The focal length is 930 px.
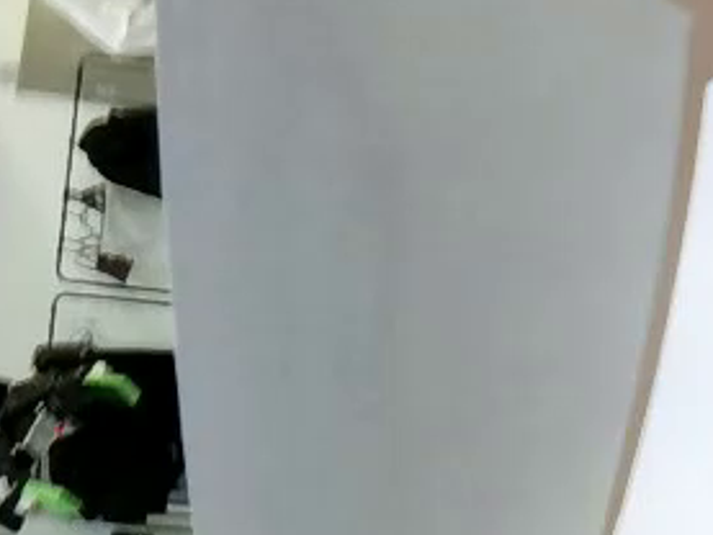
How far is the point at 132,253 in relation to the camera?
4617 mm

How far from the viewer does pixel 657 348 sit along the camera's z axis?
1.418ft

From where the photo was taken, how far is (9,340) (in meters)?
4.606

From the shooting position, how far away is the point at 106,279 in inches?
182.16

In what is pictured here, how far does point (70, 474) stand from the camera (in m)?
4.552

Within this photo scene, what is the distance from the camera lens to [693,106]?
1.392ft

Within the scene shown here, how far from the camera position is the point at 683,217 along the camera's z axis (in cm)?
42.3

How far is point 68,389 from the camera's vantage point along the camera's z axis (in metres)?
0.649
